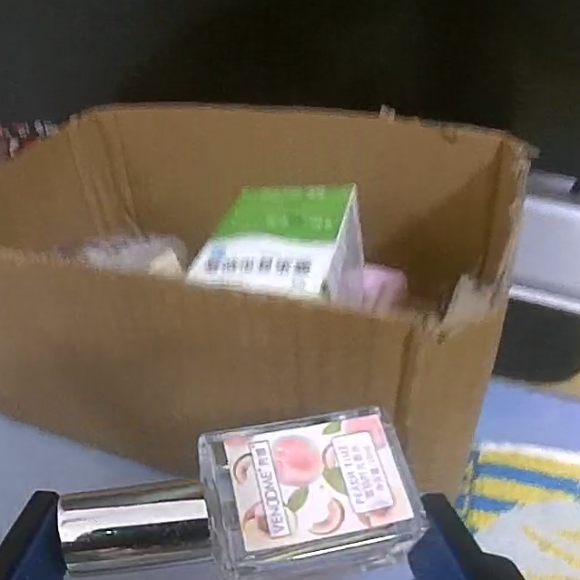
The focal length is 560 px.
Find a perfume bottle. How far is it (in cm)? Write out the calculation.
Position in the image: (314, 496)
Edges: (208, 518), (410, 472)
Size in pixels = √((410 - 208)² + (518 - 472)²) = 207 px
Physical size ≈ 4.2 cm
Depth = focal length · physical size / size in pixels = 560 · 4.2 / 207 = 11.4 cm
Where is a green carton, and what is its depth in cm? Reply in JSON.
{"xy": [287, 242], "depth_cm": 18.3}
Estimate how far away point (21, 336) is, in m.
0.204
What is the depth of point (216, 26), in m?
0.251
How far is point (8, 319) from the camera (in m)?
0.201
